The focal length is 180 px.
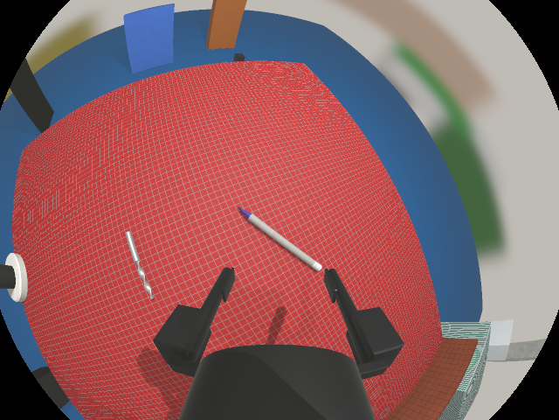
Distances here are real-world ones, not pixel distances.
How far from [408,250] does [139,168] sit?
54.1 centimetres

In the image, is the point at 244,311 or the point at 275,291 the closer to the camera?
the point at 244,311

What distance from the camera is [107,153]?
0.653ft

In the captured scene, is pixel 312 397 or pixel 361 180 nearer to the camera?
pixel 312 397

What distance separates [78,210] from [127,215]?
10.3 cm

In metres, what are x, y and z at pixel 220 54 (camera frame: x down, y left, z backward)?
(-1.684, 0.641, -1.434)

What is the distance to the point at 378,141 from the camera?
175.0 centimetres

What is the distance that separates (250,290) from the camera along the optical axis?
8.71 inches

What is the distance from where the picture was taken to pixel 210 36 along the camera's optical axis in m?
1.249

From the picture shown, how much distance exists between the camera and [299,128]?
1.099 ft

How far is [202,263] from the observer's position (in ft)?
0.695

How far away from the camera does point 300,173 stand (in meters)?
0.301

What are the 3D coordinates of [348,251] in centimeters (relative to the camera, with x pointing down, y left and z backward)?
(6.9, -11.5, -28.7)

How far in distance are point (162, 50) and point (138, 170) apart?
6.089ft

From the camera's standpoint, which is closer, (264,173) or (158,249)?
(158,249)

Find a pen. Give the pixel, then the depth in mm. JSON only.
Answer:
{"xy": [281, 240], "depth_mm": 245}

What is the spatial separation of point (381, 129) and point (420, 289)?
215.2 cm

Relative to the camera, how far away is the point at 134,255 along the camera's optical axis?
0.176 metres
